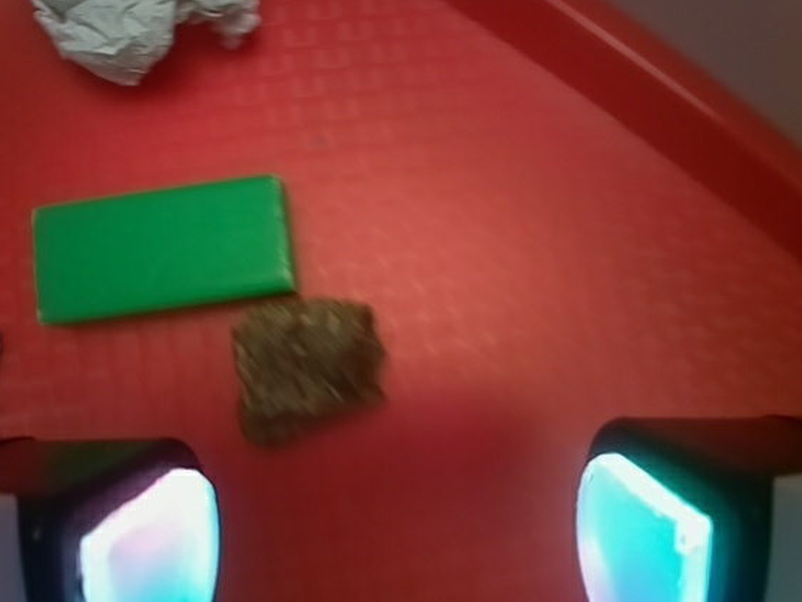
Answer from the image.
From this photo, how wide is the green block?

about 1.2 inches

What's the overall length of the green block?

about 2.5 inches

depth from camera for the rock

about 4.0 inches

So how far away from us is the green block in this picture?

about 4.5 inches

